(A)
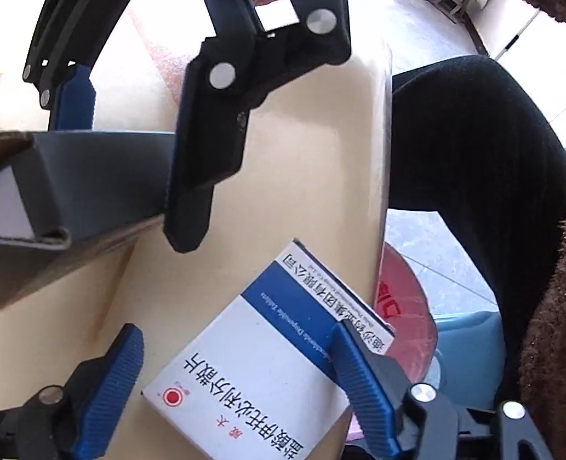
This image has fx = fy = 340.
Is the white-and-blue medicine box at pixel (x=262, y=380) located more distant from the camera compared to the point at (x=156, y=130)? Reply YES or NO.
NO
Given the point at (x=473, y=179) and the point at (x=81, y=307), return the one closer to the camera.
the point at (x=81, y=307)
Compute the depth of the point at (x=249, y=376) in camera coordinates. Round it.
12 centimetres
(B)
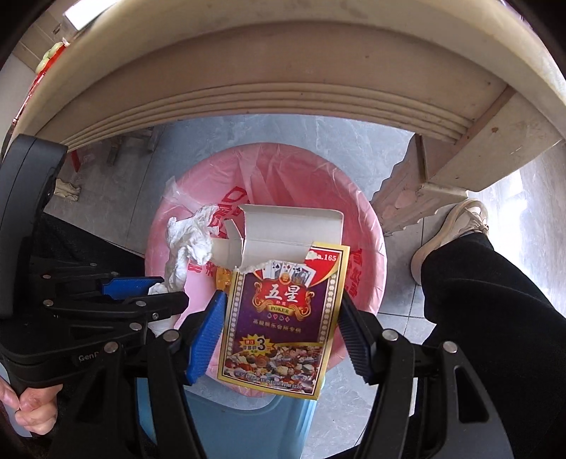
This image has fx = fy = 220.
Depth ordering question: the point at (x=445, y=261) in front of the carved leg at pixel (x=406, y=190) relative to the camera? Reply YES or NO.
NO
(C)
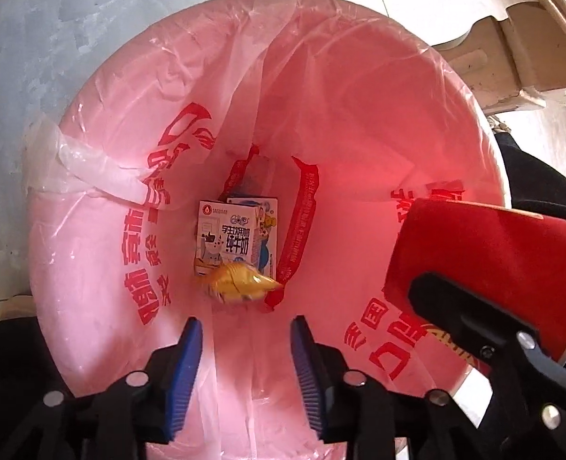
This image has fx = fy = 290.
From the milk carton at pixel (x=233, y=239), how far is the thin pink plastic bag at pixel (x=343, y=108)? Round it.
17 centimetres
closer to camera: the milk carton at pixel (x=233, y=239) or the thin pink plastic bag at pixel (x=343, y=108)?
the thin pink plastic bag
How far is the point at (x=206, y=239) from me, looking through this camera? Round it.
29 centimetres
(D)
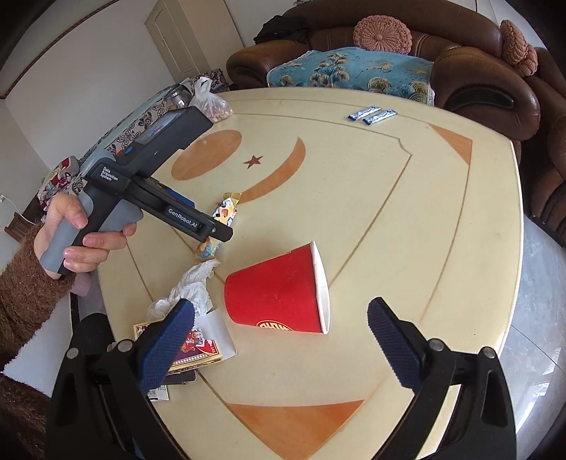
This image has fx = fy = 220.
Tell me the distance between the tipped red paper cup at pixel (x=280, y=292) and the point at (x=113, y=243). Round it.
17 centimetres
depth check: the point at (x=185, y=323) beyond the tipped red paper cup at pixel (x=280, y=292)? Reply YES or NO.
NO
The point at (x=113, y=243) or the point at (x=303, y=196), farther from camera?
the point at (x=303, y=196)
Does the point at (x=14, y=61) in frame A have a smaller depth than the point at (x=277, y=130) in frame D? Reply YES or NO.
YES
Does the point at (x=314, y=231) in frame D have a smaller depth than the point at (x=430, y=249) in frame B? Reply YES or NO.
YES
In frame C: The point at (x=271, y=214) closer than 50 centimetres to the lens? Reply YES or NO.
YES
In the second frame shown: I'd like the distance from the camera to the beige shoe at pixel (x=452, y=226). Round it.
37 centimetres
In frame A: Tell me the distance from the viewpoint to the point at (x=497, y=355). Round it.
39 centimetres
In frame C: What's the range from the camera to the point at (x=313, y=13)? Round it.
10 centimetres
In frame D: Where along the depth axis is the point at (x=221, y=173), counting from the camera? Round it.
40 centimetres
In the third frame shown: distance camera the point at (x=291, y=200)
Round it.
36 centimetres
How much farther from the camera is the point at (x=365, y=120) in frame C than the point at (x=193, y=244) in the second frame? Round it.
5 centimetres
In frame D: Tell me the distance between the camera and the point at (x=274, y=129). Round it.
44 centimetres
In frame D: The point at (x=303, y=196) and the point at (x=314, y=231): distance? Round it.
6 centimetres
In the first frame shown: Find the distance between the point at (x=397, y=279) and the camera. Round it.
44 centimetres
